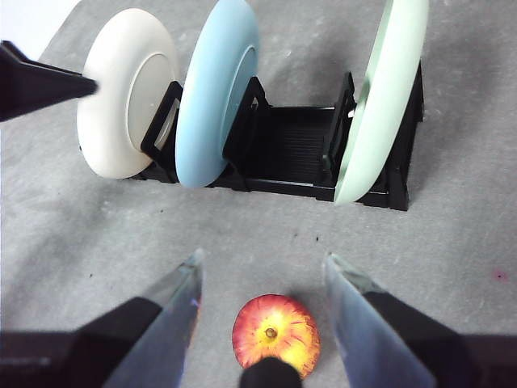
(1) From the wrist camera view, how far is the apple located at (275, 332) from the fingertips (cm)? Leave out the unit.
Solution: 18.3
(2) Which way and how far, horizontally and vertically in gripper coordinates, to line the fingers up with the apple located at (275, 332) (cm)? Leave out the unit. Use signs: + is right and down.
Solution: (0.9, 13.9)
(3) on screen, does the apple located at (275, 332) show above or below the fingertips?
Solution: below
